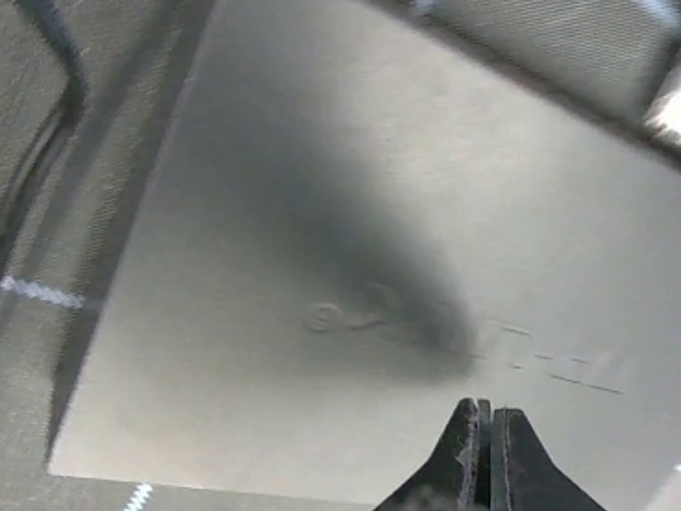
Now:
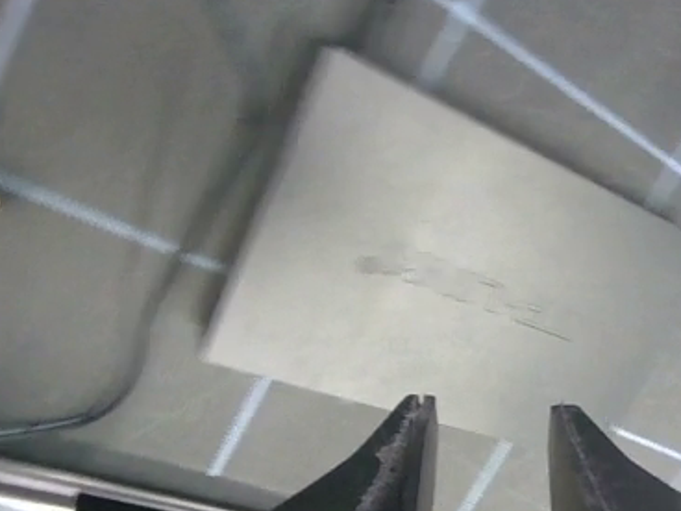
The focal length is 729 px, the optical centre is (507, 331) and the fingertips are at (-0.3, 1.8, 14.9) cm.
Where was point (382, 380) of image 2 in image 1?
[347, 469]
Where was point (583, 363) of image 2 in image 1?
[637, 419]
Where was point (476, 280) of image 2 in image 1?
[496, 327]
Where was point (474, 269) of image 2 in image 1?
[494, 312]
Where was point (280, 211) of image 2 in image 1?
[171, 220]
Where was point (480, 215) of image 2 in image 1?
[510, 234]
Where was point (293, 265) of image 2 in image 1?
[195, 324]
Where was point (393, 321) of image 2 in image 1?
[366, 392]
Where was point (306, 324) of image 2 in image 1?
[223, 406]
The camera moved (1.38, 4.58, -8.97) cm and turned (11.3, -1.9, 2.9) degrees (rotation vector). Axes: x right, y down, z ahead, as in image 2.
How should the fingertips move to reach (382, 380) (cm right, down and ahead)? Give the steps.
Match in image 1: (347, 469)
Lens distortion: small
With the camera's turn undone = (347, 469) rotated by (-11.3, 1.9, -2.9) degrees = (375, 632)
Shift in y = 632 − 380 = 252 px
Pixels from centre = 632 − 331 = 301 px
Depth = (focal length × move down − pixels from centre × move ahead) / shift = (729 × 4.58 − 301 × (-8.97)) / 252 = (3338.82 − (-2699.97)) / 252 = 6038.79 / 252 = 24.0 cm
Right of the camera = (x − centre x) × depth / focal length = (382 − 507) × 24.0 / 729 = -4.1 cm
Down from the camera = (y − centre y) × depth / focal length = (380 − 331) × 24.0 / 729 = 1.6 cm
From the fingertips = (right, down, depth) − fingertips = (-4.1, 1.6, 24.0) − (-0.3, 1.8, 14.9) = (-3.8, -0.2, 9.1) cm
Between the fingers? no
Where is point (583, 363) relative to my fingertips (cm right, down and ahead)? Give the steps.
Match in image 1: (637, 419)
Lens distortion: small
With the camera's turn undone = (637, 419) rotated by (-11.3, 1.9, -2.9) degrees = (677, 564)
Shift in y = 564 − 363 = 201 px
Pixels from centre = 564 − 331 = 233 px
Depth = (focal length × move down − pixels from centre × move ahead) / shift = (729 × 4.58 − 233 × (-8.97)) / 201 = (3338.82 − (-2090.01)) / 201 = 5428.83 / 201 = 27.0 cm
Right of the camera = (x − centre x) × depth / focal length = (583 − 507) × 27.0 / 729 = 2.8 cm
Down from the camera = (y − centre y) × depth / focal length = (363 − 331) × 27.0 / 729 = 1.2 cm
From the fingertips = (right, down, depth) − fingertips = (2.8, 1.2, 27.0) − (-0.3, 1.8, 14.9) = (3.1, -0.6, 12.1) cm
Between the fingers? no
